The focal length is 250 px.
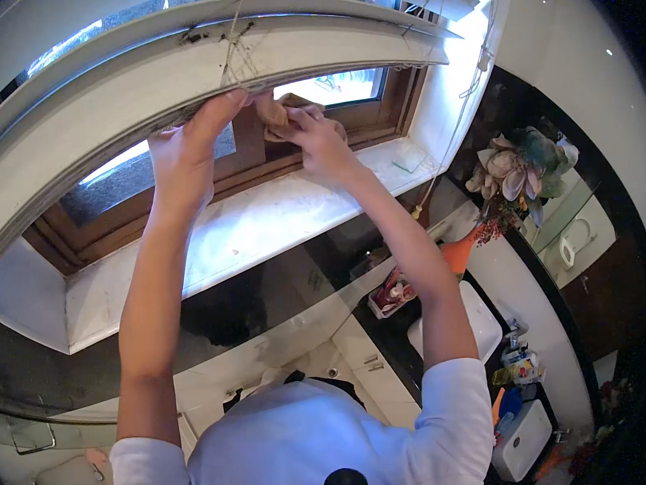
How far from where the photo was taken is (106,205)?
0.225 meters

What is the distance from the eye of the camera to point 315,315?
5.698ft

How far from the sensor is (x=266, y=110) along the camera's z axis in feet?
0.854

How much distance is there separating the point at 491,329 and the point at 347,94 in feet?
3.840

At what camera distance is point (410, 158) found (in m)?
0.461

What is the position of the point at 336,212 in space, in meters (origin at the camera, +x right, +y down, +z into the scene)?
(0.020, -0.044, 0.356)

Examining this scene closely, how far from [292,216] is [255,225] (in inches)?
2.13

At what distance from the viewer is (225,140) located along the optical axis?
0.939 ft

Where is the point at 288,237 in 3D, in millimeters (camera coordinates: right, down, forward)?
(-46, -7, 324)

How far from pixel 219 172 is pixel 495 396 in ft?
5.068

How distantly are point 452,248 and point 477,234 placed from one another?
14.40 inches

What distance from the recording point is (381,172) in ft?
1.403

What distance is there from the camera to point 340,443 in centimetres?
18.8

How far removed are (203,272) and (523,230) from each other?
215.9cm

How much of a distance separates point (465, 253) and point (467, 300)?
0.241 metres

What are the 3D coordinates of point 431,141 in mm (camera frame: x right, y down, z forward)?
(238, -211, 462)

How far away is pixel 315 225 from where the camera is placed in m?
0.341

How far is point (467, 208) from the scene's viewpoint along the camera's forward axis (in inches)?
40.81
